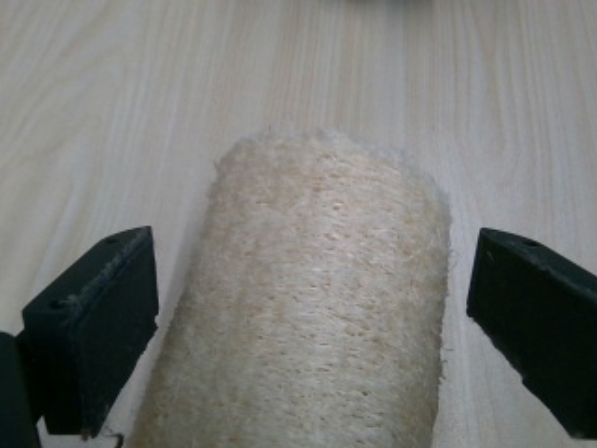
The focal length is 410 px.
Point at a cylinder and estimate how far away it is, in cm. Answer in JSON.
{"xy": [299, 364], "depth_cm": 6.9}
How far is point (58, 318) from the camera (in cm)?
6.2
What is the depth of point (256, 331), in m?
0.07
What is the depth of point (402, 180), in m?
0.09
